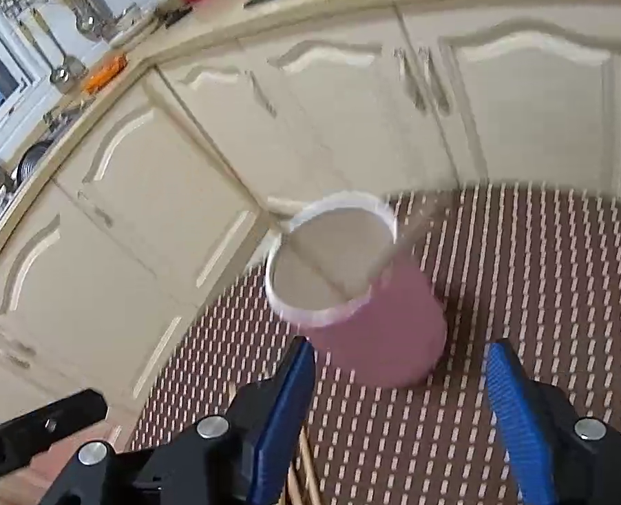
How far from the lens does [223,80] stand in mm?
972

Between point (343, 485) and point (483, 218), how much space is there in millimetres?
227

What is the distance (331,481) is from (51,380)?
3.531ft

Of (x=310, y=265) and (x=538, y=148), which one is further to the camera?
(x=538, y=148)

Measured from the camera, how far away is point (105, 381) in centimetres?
113.6

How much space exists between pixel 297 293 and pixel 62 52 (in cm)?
160.8

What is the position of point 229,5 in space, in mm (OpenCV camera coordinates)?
(-229, -599, 918)

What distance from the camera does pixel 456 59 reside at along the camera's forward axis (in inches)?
22.99

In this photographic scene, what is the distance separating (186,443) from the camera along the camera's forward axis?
7.8cm

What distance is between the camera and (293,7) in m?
0.659

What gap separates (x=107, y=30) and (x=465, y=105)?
1428 mm

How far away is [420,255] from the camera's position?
1.077ft

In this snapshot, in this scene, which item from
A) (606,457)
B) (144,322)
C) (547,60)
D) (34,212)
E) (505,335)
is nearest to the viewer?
(606,457)

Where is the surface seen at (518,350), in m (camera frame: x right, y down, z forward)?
(0.131, 0.065, 0.245)

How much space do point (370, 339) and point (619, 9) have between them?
0.502m

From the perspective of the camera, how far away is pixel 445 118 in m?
0.708

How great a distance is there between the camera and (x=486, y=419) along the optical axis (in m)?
0.230

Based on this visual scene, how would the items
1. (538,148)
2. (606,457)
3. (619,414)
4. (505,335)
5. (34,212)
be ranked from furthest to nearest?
(34,212) > (538,148) > (505,335) > (619,414) > (606,457)

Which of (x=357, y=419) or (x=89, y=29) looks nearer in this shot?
(x=357, y=419)

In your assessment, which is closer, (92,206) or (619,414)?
(619,414)

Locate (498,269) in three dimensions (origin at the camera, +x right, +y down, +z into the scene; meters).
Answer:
(0.134, 0.013, 0.285)

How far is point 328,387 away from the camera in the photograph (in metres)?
0.300

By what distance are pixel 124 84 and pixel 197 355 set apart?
3.085 ft
